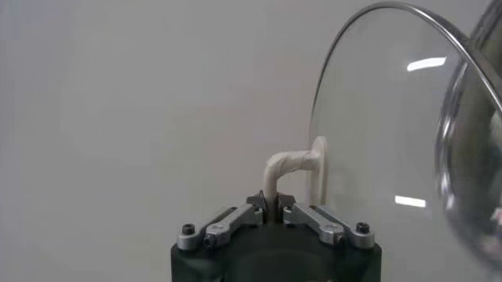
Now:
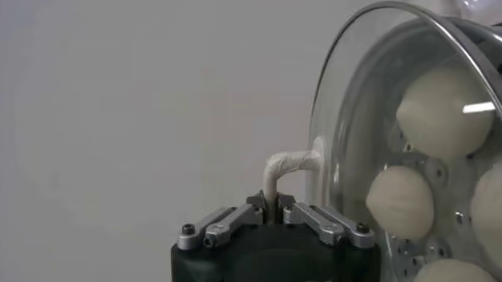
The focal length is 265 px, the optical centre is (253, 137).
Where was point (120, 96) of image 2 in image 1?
[239, 47]
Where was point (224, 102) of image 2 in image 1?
[328, 65]
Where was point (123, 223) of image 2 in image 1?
[218, 154]
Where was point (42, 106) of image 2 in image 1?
[177, 45]
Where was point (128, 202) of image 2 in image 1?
[226, 137]
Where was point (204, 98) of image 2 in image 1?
[311, 60]
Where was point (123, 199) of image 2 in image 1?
[223, 133]
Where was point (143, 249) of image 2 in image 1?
[229, 182]
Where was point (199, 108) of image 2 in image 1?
[304, 67]
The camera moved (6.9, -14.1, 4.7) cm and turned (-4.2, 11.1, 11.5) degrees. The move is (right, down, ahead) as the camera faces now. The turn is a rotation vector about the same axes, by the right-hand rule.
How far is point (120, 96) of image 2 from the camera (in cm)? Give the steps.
Same point in image 1: (239, 47)
Lens distortion: small
With the camera's turn undone = (239, 47) rotated by (4.2, -11.1, -11.5) degrees = (164, 31)
Shift in y = 31 − 96 = -65 px
Pixels from centre = 31 − 137 = -106 px
Depth = (focal length × move down − pixels from centre × move ahead) / shift = (265 × (-14.1) − (-106) × 4.7) / (-65) = (-3736.5 − (-498.2)) / (-65) = -3238.3 / (-65) = 49.8 cm
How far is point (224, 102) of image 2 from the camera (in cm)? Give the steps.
Same point in image 1: (328, 65)
Lens distortion: small
With the camera's turn undone = (328, 65) rotated by (4.2, -11.1, -11.5) degrees = (259, 38)
Shift in y = 38 − 102 = -64 px
Pixels from centre = 38 − 137 = -99 px
Depth = (focal length × move down − pixels from centre × move ahead) / shift = (265 × (-14.1) − (-99) × 4.7) / (-64) = (-3736.5 − (-465.3)) / (-64) = -3271.2 / (-64) = 51.1 cm
